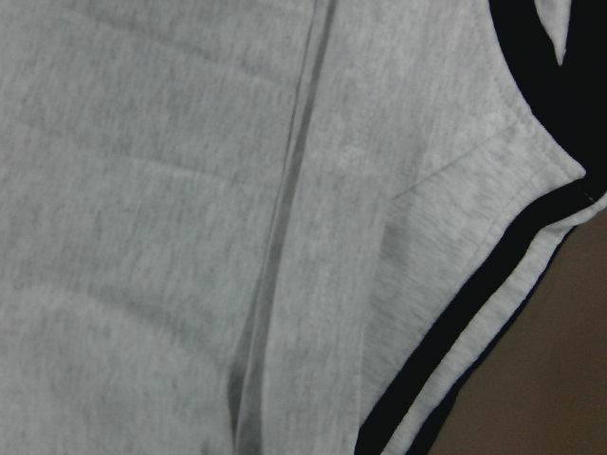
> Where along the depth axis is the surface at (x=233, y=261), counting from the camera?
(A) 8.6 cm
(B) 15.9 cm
B
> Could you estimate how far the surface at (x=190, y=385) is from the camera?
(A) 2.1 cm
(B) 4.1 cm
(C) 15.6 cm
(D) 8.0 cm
C
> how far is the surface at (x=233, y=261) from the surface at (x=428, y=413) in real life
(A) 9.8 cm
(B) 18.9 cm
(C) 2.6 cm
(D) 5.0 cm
A
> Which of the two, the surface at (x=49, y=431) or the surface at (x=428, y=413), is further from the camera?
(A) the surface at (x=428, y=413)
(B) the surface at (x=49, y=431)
A
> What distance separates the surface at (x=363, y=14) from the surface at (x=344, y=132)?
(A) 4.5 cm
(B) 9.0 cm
A
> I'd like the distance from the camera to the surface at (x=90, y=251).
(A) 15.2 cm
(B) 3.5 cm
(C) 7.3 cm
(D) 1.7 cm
A
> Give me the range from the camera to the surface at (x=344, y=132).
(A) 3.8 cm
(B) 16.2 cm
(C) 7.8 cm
B
